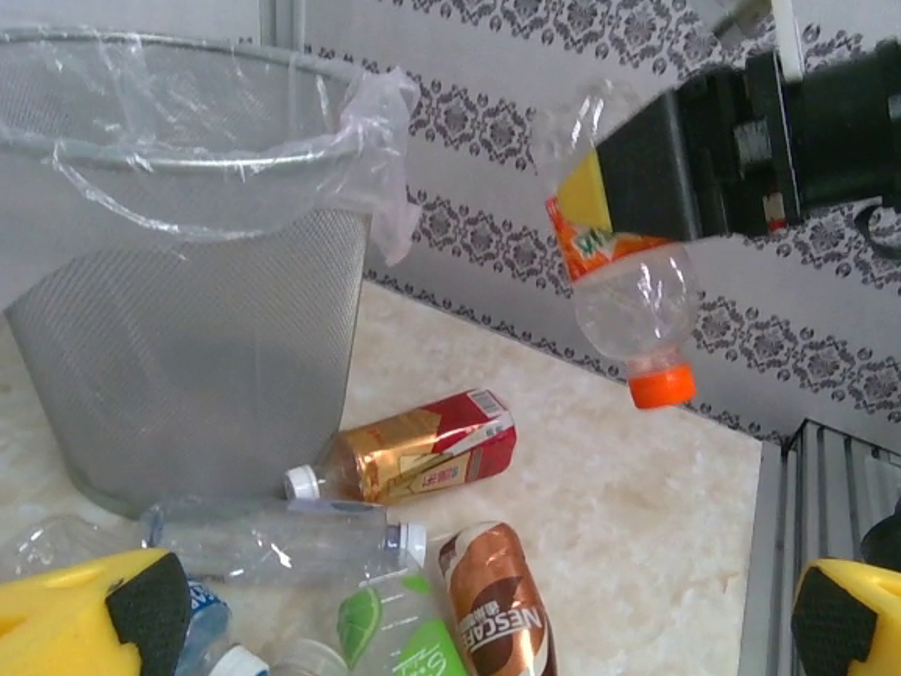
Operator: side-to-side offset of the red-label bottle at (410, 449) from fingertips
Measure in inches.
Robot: 2.3 to the left
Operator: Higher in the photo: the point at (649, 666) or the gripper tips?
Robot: The gripper tips
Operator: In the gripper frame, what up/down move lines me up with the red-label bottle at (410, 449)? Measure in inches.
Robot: 7.4 down
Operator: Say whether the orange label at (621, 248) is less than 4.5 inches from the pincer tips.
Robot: No
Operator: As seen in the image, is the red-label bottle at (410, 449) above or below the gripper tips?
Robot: Above
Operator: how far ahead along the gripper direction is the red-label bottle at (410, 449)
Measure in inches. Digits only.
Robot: 12.3
